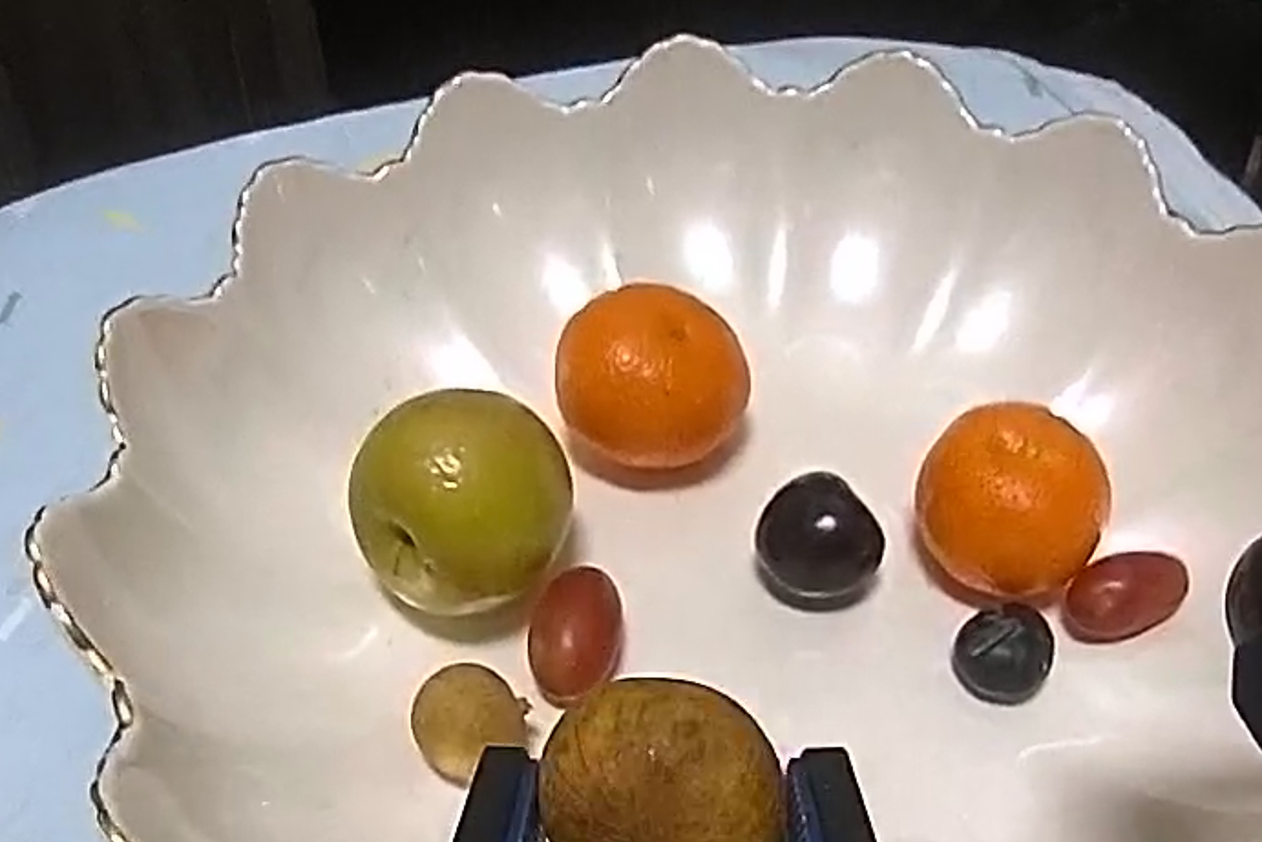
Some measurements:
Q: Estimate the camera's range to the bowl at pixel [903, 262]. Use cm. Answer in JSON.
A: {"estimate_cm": 30.0}
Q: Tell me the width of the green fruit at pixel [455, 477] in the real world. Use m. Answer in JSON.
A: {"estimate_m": 0.046}
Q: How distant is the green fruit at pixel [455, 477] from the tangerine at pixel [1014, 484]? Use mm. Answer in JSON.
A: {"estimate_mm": 116}
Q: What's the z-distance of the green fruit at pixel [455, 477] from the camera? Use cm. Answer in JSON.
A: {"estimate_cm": 22.0}
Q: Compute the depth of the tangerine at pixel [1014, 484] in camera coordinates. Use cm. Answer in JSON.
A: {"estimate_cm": 22.9}
